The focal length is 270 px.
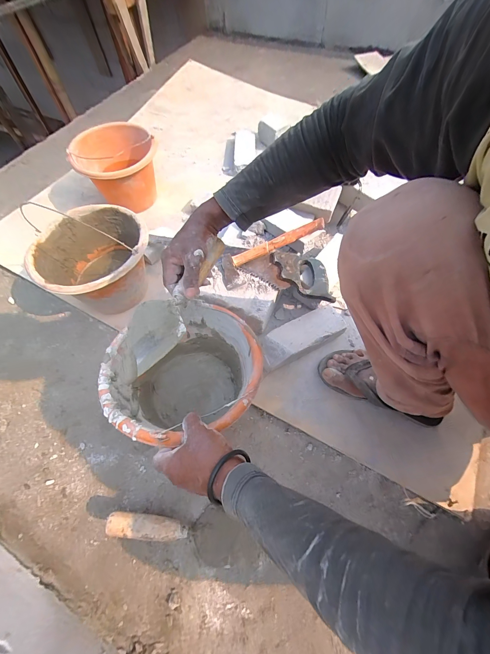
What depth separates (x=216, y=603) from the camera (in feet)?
1.432

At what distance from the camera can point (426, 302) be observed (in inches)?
8.90

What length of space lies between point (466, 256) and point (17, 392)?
32.90 inches

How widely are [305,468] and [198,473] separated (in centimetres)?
29.8

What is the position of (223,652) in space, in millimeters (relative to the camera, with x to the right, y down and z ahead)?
(-32, 493, 411)

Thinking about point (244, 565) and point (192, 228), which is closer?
point (192, 228)

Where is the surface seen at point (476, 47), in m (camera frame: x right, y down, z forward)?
(0.151, -0.182, 0.176)

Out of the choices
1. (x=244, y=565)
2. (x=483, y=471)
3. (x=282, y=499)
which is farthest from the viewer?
(x=483, y=471)

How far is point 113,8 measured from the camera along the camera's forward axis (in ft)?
4.712

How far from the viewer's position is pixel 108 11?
4.733 ft

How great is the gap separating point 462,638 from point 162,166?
1.269m

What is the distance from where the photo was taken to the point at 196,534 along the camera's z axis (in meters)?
0.475

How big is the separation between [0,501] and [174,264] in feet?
1.888

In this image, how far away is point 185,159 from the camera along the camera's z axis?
1075 millimetres

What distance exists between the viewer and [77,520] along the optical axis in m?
0.502

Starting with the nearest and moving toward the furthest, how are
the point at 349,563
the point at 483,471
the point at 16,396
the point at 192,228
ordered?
the point at 349,563, the point at 192,228, the point at 483,471, the point at 16,396

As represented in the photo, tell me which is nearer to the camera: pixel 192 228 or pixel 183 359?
pixel 192 228

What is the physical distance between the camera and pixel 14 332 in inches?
27.66

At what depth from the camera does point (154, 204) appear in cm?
91.5

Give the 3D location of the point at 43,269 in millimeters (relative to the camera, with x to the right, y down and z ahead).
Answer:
(-447, -127, 599)

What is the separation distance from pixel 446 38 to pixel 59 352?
2.686 ft

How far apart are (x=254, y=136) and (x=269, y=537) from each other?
49.60 inches

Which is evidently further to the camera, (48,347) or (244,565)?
(48,347)
